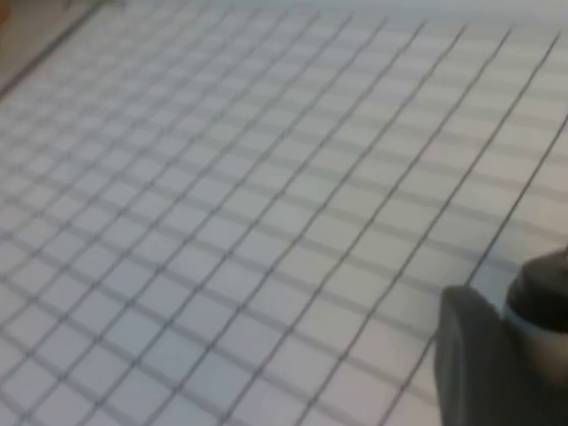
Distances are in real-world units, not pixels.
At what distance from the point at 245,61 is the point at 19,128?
298 millimetres

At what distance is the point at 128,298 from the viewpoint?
0.511 m

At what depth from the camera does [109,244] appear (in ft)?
1.855

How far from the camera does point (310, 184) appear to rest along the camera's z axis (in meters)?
0.542

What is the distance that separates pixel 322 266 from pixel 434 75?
0.817 feet

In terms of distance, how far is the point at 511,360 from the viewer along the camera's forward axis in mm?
88

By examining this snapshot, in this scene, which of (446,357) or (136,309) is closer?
(446,357)

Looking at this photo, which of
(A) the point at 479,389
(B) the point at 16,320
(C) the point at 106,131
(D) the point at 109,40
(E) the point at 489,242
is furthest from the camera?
(D) the point at 109,40

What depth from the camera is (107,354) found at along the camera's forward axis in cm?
47.7

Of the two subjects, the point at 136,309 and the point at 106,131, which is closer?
the point at 136,309

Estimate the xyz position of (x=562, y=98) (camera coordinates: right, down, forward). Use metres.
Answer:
(0.235, -0.097, 0.523)

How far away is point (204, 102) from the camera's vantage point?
2.261ft

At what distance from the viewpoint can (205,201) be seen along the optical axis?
1.862 ft

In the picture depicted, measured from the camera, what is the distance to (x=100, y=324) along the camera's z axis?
1.638ft

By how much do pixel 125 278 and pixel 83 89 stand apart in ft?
1.206

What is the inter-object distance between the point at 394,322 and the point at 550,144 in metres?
0.200

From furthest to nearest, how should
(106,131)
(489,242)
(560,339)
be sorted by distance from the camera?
1. (106,131)
2. (489,242)
3. (560,339)

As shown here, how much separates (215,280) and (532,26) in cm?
38.8

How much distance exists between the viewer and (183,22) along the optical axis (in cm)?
85.3

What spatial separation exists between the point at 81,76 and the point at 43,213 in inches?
10.66

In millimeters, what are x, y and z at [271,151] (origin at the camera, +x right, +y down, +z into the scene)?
(-12, -59, 588)

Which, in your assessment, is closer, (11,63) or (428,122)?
(428,122)

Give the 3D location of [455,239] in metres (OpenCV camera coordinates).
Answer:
(0.126, 0.020, 0.454)
